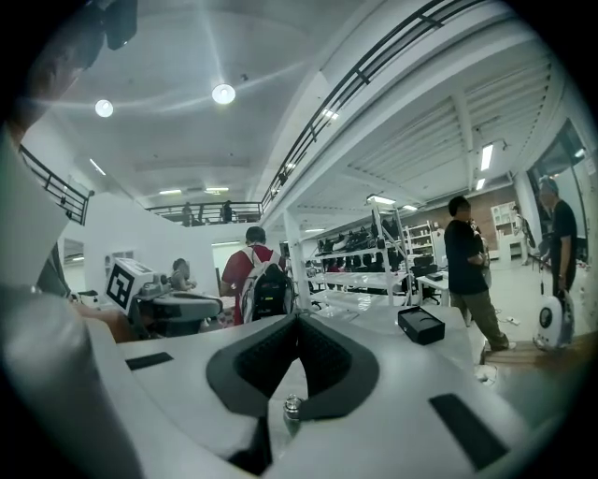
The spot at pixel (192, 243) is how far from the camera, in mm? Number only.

3096

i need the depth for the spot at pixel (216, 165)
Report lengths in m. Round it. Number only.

4.95

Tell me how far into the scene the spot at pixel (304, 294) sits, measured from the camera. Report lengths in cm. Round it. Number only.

300

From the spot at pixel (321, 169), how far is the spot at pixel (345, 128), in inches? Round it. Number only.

26

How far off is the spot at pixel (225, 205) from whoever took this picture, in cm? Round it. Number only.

498

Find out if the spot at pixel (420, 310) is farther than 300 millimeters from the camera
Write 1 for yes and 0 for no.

1

